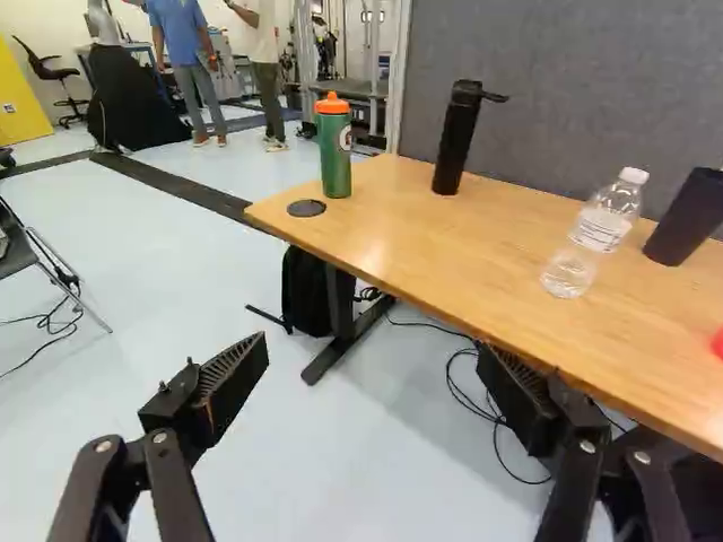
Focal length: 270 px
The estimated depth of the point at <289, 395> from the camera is 0.971 m.
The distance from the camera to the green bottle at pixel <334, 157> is 0.604 m.
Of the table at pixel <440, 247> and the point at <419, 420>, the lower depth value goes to the table at pixel <440, 247>.
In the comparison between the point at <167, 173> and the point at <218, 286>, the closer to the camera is the point at <218, 286>.
